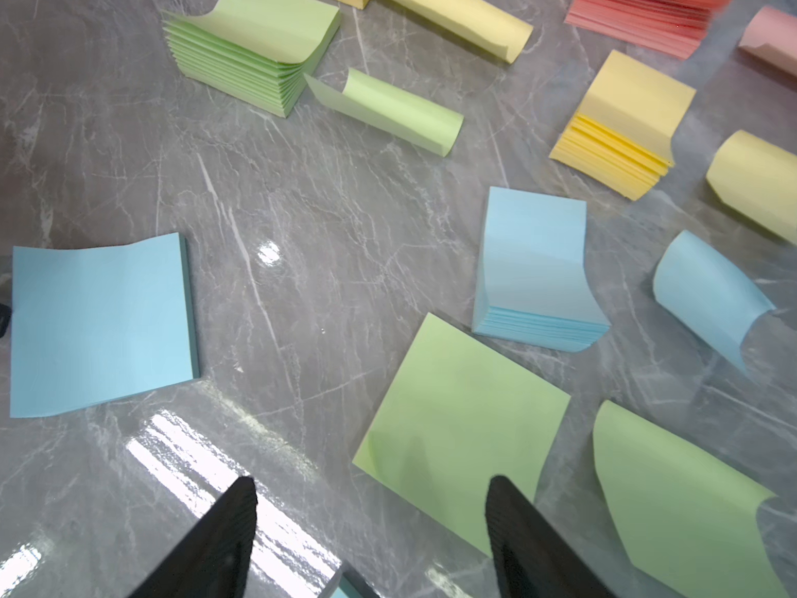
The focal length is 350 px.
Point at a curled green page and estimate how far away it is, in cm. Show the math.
Location: (680, 504)
Endpoints: (657, 579), (726, 464)
Span in the image = sqrt((726 - 657)^2 + (579 - 464)^2) = 134 px
True span ≈ 5.9 cm
Depth = focal length * true span / span in the image = 350 * 5.9 / 134 = 15.4 cm
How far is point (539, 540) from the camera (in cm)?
7.0
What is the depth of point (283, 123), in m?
0.215
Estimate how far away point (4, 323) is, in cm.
16.2
